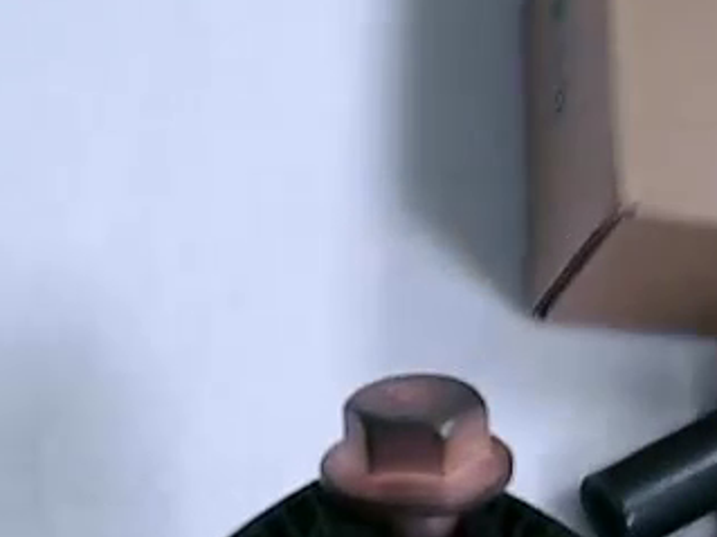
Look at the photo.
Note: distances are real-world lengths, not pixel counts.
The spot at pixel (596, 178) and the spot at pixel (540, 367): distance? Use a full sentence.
The distance from the spot at pixel (596, 178) to the spot at pixel (540, 367) is 49 mm.
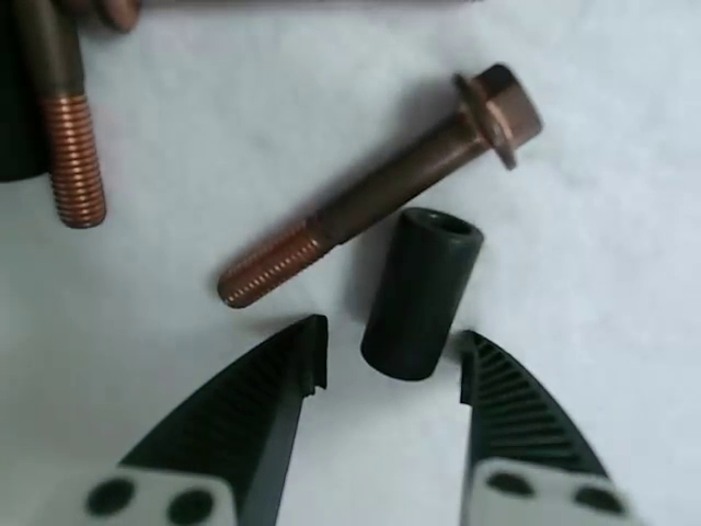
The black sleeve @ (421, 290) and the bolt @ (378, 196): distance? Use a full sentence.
The distance from the black sleeve @ (421, 290) to the bolt @ (378, 196) is 24 mm.
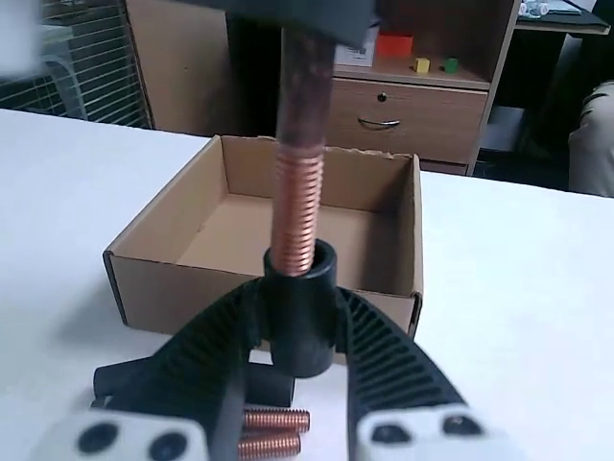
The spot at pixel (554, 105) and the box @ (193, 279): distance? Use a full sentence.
The distance from the spot at pixel (554, 105) to the box @ (193, 279) is 1537 mm.
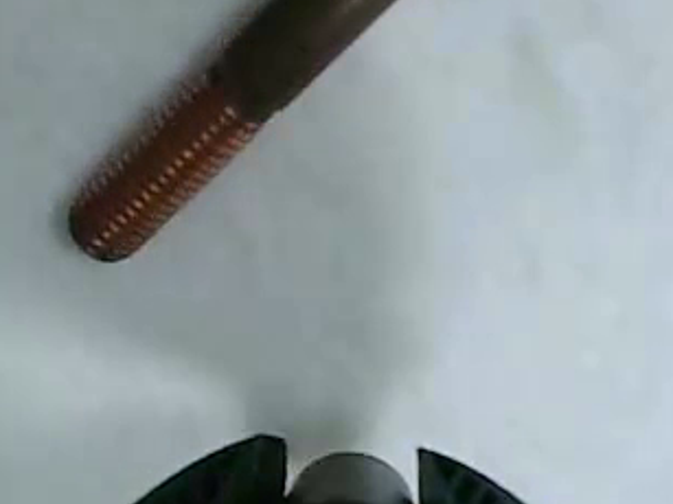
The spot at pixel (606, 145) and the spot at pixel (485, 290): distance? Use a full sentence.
The distance from the spot at pixel (606, 145) to the spot at pixel (485, 290) is 25 mm.
